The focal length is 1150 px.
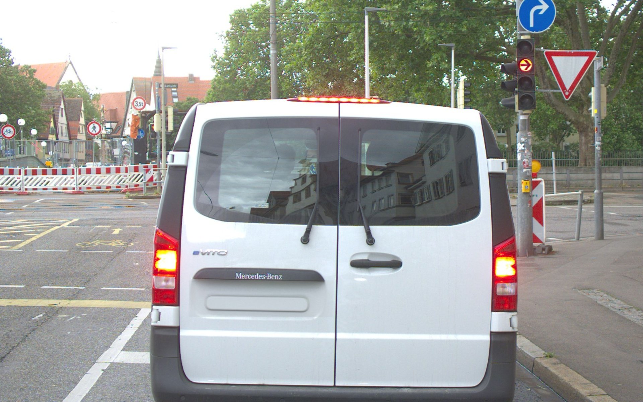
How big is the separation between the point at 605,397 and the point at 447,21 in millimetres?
35649

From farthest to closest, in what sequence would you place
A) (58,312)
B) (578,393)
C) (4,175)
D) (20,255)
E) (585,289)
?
1. (4,175)
2. (20,255)
3. (585,289)
4. (58,312)
5. (578,393)

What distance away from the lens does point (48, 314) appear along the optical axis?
1137 cm

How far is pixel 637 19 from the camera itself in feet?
171

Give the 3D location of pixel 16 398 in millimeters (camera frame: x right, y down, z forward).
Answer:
(-1989, 1312, 7535)

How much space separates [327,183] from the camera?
5498 mm

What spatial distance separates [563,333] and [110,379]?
402 centimetres

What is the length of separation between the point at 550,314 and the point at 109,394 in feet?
16.4

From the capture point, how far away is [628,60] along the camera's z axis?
161 ft

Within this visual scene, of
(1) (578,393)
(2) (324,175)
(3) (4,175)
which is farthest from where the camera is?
(3) (4,175)

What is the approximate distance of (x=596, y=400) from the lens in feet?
23.9

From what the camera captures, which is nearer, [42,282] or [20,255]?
[42,282]

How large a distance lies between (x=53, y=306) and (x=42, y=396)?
4396mm

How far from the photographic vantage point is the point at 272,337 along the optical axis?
545cm

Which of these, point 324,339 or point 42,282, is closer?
point 324,339

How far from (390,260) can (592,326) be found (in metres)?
5.55

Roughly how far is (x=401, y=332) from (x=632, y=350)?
14.0 ft

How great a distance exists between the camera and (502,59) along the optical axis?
1941 inches

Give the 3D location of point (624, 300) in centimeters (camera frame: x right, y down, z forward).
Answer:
(335, 114, 1261)

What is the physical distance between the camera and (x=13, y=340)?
390 inches

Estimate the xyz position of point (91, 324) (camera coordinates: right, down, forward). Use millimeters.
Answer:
(-2138, 1194, 10791)

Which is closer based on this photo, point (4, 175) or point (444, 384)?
point (444, 384)

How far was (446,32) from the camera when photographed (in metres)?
41.7
